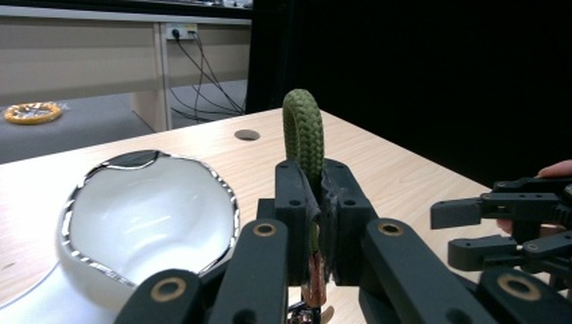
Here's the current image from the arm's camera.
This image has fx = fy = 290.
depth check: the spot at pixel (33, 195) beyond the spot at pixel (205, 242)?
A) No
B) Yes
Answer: B) Yes
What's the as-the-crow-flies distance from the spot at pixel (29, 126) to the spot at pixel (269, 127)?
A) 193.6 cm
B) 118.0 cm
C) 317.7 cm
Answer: A) 193.6 cm
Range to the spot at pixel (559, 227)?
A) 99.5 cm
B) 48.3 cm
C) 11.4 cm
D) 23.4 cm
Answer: D) 23.4 cm
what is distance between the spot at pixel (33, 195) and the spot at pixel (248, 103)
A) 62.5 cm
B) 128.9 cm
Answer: B) 128.9 cm
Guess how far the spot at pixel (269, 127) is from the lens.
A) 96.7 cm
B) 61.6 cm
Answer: B) 61.6 cm
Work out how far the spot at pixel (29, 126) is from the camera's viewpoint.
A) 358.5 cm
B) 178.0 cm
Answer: B) 178.0 cm
